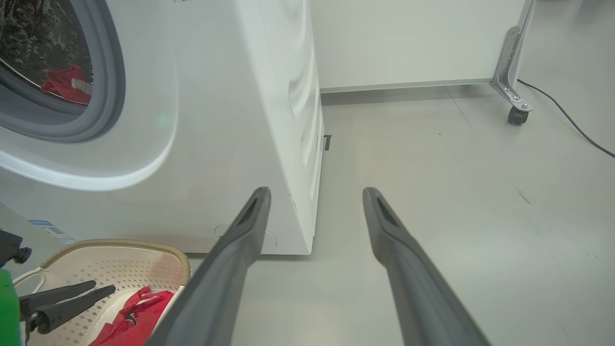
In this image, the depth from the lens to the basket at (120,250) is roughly 0.364 m.
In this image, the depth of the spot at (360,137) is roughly 0.705 m.
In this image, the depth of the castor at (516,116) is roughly 0.640 m.
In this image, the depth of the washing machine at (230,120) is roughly 0.232 m.
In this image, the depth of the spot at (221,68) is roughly 0.197 m.
